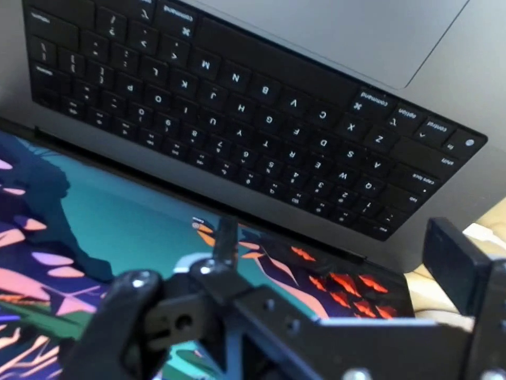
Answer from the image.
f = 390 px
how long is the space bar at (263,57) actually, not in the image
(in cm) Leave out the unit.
9.6
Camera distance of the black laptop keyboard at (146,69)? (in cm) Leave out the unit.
23.9
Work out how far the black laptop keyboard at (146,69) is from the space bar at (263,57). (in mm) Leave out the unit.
75
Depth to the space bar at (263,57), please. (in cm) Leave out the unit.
21.9
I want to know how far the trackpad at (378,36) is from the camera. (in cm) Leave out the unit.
19.9
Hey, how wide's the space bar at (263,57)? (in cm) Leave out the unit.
1.6
